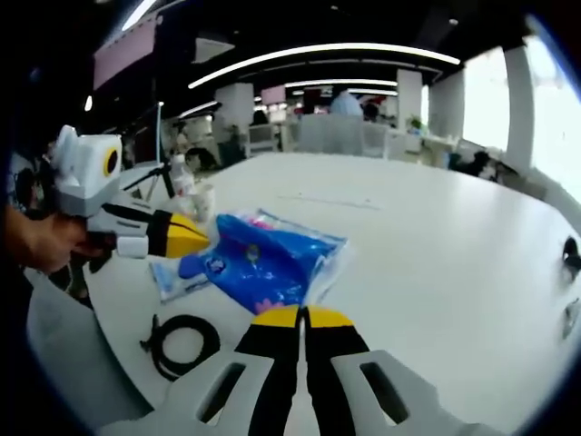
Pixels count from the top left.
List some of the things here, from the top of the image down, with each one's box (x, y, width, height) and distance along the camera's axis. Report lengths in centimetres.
1. green potted plant: [407, 115, 15, 19], 261.2 cm
2. white chair: [363, 123, 26, 35], 189.2 cm
3. white chair: [245, 124, 33, 34], 279.1 cm
4. clear plastic bottle: [170, 154, 26, 42], 45.0 cm
5. white cup: [192, 184, 23, 39], 43.5 cm
6. white blue packet: [150, 260, 60, 43], 26.6 cm

